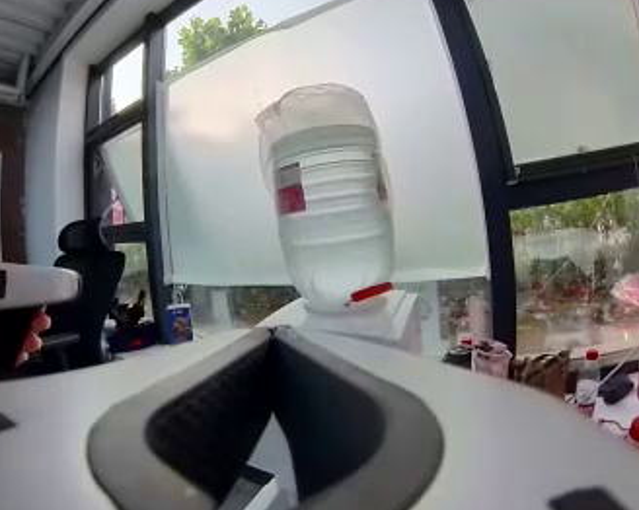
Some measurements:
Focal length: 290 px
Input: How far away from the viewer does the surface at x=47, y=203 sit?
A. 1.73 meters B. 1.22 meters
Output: A
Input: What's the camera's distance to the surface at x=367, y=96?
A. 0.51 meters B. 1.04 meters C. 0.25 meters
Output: B
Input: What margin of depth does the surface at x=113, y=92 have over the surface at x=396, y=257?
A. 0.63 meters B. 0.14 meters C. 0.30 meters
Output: A
